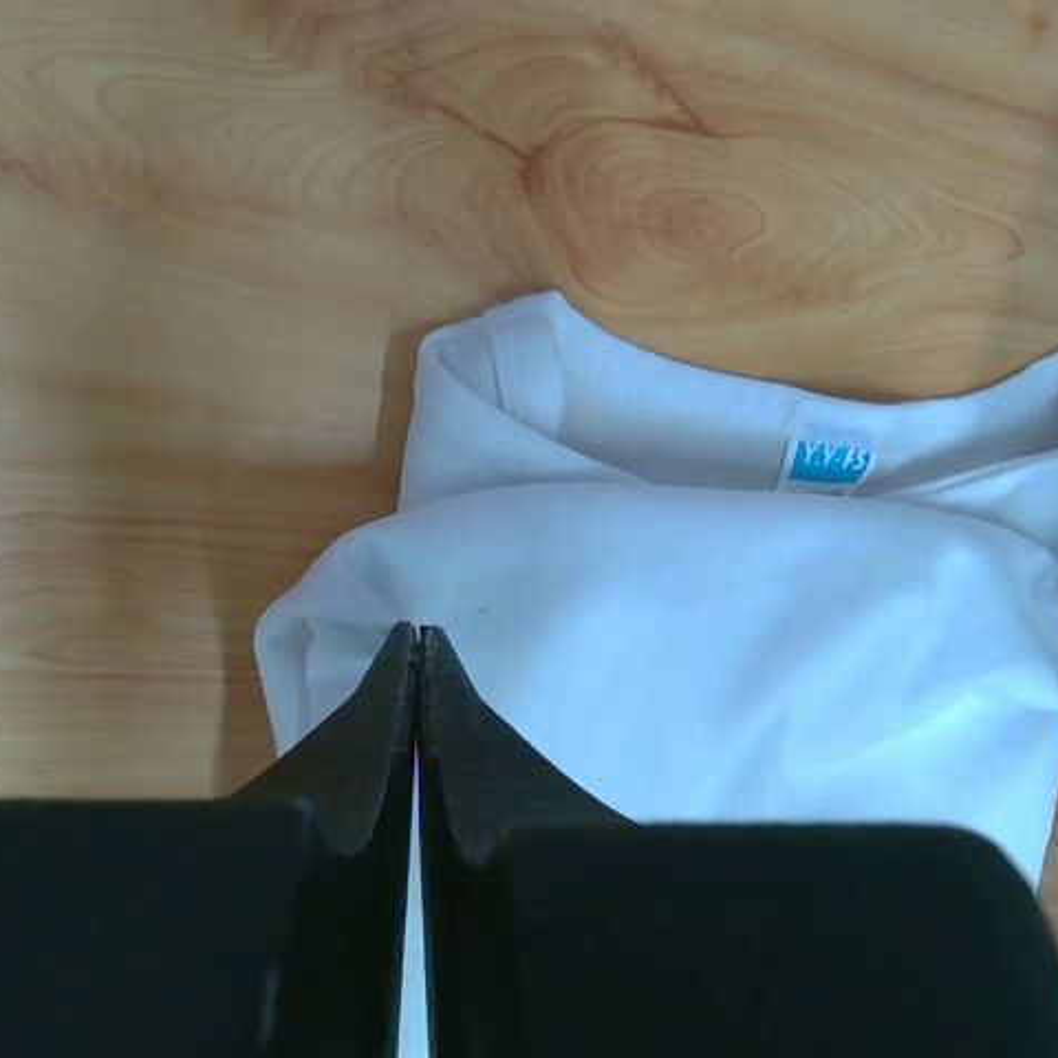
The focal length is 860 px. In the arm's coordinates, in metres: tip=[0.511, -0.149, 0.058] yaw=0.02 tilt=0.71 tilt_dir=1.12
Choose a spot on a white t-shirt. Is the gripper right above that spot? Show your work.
White t-shirt: at (695, 640)
Spot straight below the gripper: (392, 630)
Gap right in the picture ~ 0.066 m
Gap up in the picture ~ -0.009 m
Picture right, in the arm's axes = (cos(yaw), sin(yaw)) = (cos(0.02), sin(0.02)) = (1.000, 0.020)
Picture up, in the arm's axes = (-sin(yaw), cos(yaw)) = (-0.020, 1.000)
Move = gap right * picture right + gap up * picture up = 0.066 * (1.000, 0.020) + (-0.009) * (-0.020, 1.000) = (0.066, -0.008) m
New position = tip + move = (0.511, -0.149) + (0.066, -0.008) = (0.577, -0.157) m
Length of the move = sqrt(0.066**2 + (-0.008)**2) = 0.066 m
Lined up (within 0.02 m)? 0.066 >= 0.02, so no
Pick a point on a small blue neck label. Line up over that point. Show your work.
Small blue neck label: at (827, 461)
Spot straight below the gripper: (392, 630)
Gap right in the picture ~ 0.121 m
Gap up in the picture ~ 0.023 m
Picture right, in the arm's axes = (cos(yaw), sin(yaw)) = (cos(0.02), sin(0.02)) = (1.000, 0.020)
Picture up, in the arm's axes = (-sin(yaw), cos(yaw)) = (-0.020, 1.000)
Move = gap right * picture right + gap up * picture up = 0.121 * (1.000, 0.020) + 0.023 * (-0.020, 1.000) = (0.121, 0.025) m
New position = tip + move = (0.511, -0.149) + (0.121, 0.025) = (0.632, -0.124) m
Length of the move = sqrt(0.121**2 + 0.025**2) = 0.124 m
Lined up already (within 0.02 m)? 0.124 >= 0.02, so no
